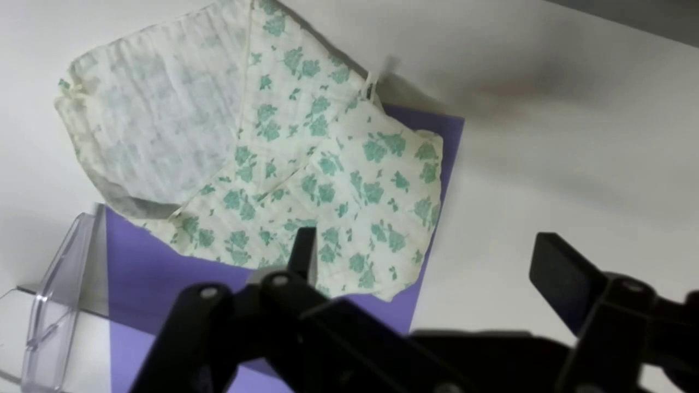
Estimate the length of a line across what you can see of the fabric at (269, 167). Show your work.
Physical size ≈ 26.2 cm
Edge pixels: (115, 41), (411, 282)
Size in pixels = √((411 - 115)² + (282 - 41)²) = 382 px
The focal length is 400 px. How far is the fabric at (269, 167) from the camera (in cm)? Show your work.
Depth = focal length × physical size / size in pixels = 400 × 26.2 / 382 = 27.4 cm
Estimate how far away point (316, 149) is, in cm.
28.3
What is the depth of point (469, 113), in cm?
29.3
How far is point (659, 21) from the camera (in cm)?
27.4
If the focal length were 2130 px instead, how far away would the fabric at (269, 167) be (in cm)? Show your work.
Depth = focal length × physical size / size in pixels = 2130 × 26.2 / 382 = 146.1 cm
